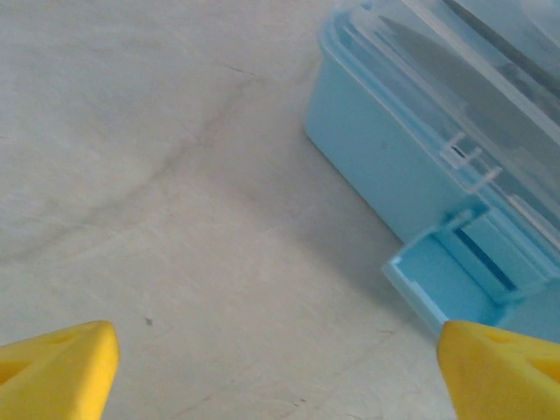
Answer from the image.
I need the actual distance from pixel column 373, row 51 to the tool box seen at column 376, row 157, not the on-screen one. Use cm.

5.1 centimeters

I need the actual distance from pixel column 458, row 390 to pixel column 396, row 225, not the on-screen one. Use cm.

11.5 centimeters

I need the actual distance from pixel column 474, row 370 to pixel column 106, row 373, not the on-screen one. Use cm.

9.1 centimeters

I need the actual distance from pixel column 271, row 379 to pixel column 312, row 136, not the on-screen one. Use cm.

13.9 centimeters

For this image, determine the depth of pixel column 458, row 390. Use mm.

85 millimeters

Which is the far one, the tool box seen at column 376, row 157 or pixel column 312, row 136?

Pixel column 312, row 136

